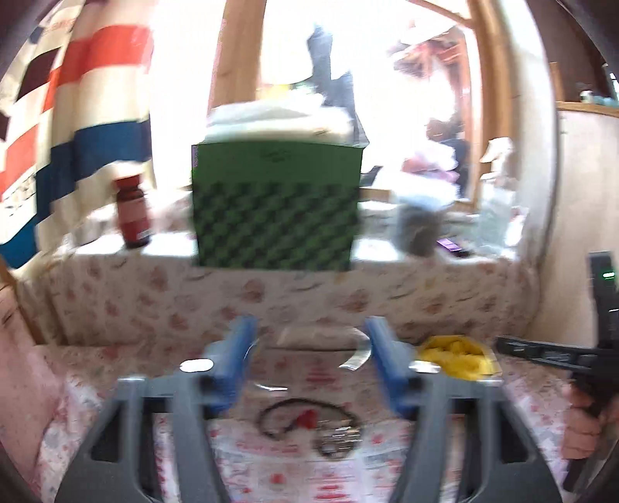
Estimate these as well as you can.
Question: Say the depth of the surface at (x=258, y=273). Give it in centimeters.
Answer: It's roughly 27.2 centimeters from the lens.

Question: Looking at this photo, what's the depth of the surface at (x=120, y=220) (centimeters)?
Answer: Close to 24.9 centimeters.

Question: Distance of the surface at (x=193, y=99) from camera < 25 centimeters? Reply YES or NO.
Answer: NO

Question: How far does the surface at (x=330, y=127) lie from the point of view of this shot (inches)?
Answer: The camera is 8.6 inches from the surface at (x=330, y=127).

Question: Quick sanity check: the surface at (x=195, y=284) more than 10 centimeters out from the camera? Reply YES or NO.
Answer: YES

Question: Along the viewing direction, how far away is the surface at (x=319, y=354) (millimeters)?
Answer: Its depth is about 321 millimeters.

